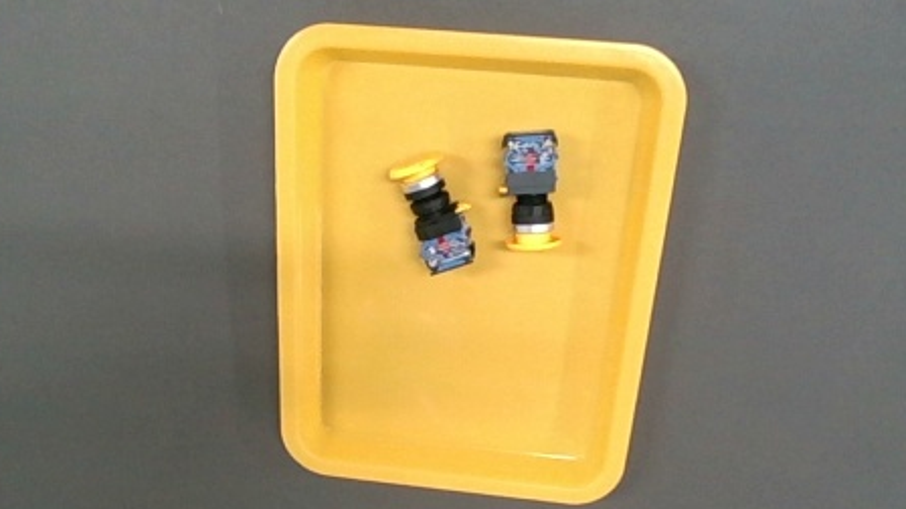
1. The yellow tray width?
267 millimetres
